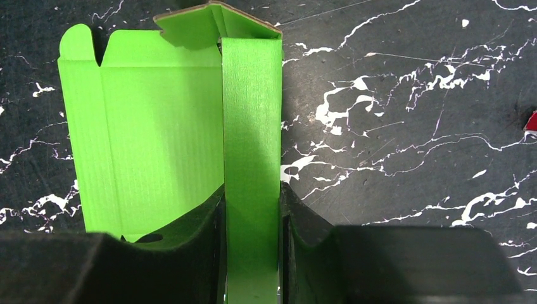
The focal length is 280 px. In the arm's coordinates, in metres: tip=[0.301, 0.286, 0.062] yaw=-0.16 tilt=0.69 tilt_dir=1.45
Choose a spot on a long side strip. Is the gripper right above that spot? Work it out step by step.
Long side strip: pixel (252, 114)
Spot straight below the gripper: (254, 187)
Gap right in the image: about 0.003 m
Gap up in the image: about 0.041 m
Image right, in the arm's axes = (cos(yaw), sin(yaw)) = (cos(-0.16), sin(-0.16)) = (0.987, -0.159)
Image up, in the arm's axes = (-sin(yaw), cos(yaw)) = (0.159, 0.987)
Move = gap right * image right + gap up * image up = 0.003 * (0.987, -0.159) + 0.041 * (0.159, 0.987) = (0.009, 0.040) m
Target = tip + move = (0.301, 0.286) + (0.009, 0.040) = (0.310, 0.326) m
Distance to move = sqrt(0.009^2 + 0.040^2) = 0.041 m
Lined up (within 0.02 m)? 0.041 >= 0.02, so no
